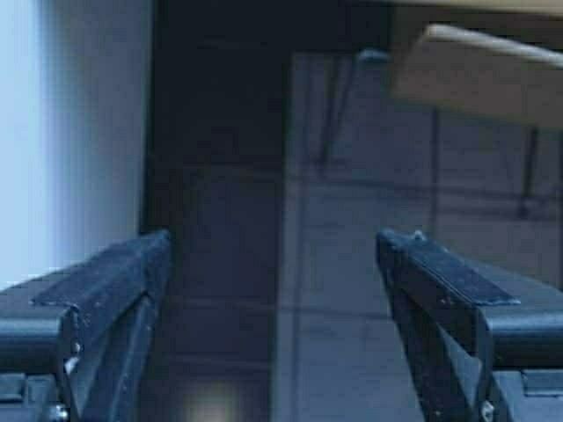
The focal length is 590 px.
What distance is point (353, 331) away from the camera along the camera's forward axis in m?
1.210

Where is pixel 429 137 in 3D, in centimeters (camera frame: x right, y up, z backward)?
(31.1, 18.7, -122.7)

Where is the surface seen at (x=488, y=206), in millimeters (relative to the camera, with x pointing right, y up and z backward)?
(434, 41, -1220)

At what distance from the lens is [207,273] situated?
1.199 meters

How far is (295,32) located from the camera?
122.2cm

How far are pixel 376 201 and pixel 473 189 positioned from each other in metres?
0.207

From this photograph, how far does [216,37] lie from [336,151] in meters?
0.349

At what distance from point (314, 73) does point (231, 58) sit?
0.177 m

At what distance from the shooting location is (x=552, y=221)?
122.3cm

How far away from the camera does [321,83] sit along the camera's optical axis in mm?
1219

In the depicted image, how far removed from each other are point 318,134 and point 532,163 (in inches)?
18.09

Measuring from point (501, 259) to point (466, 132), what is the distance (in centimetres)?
28.1

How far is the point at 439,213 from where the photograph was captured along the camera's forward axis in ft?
4.002

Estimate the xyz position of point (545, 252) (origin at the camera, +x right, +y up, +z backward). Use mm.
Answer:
(556, -57, -1222)

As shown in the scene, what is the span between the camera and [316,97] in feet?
3.995

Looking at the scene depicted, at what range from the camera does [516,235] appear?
122.3 centimetres

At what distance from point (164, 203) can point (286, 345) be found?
387mm

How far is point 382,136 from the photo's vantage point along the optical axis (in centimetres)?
122.3
